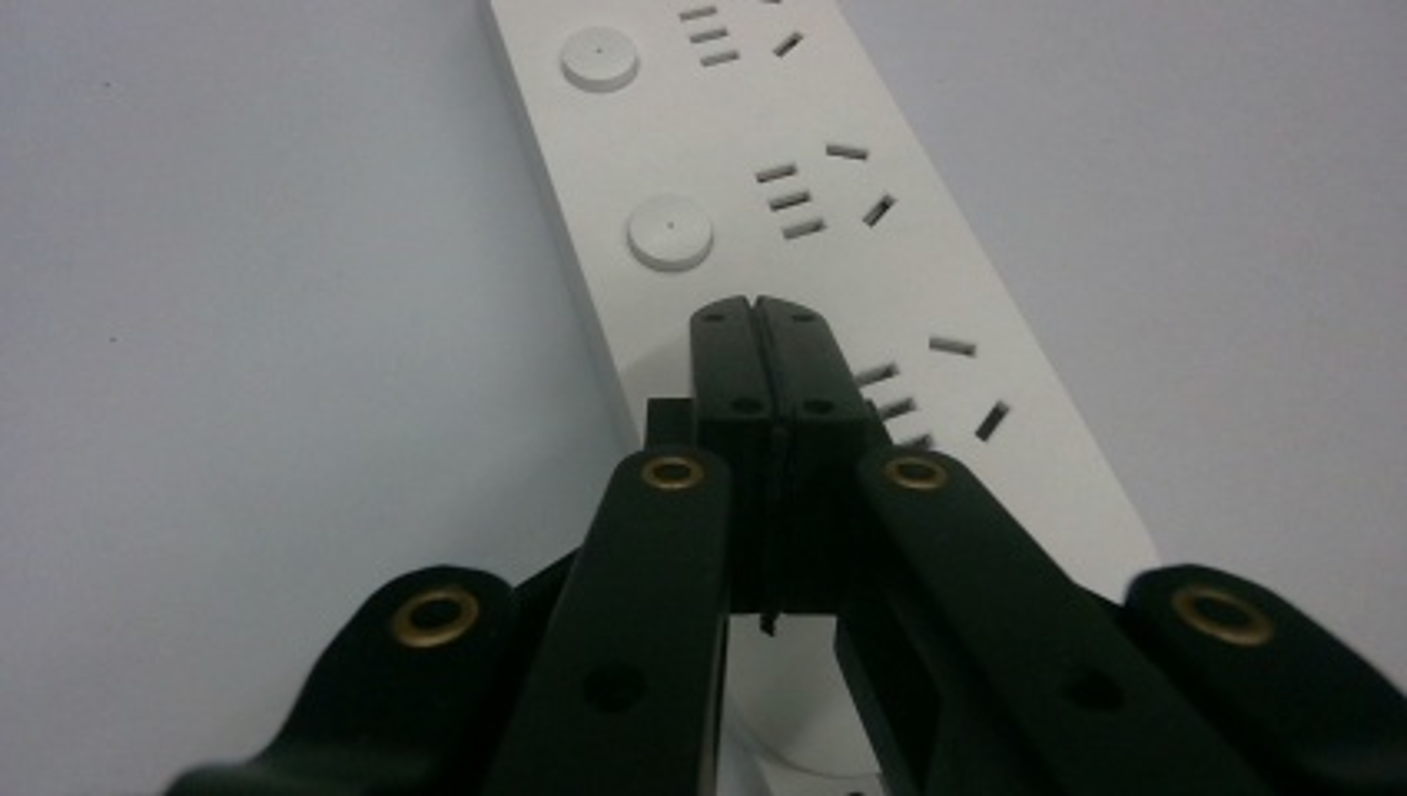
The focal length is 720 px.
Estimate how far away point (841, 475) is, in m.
0.083
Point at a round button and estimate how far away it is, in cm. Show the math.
Location: (671, 227)
Edges: (628, 233), (711, 233)
Size in the image = 711 - 628 = 83 px
Actual size ≈ 1.4 cm
Distance from the camera = focal length × actual size / size in the image = 720 × 1.4 / 83 = 12.1 cm
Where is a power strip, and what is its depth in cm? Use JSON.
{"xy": [741, 177], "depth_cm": 13.3}
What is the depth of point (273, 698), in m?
0.122
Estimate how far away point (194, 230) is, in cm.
15.6
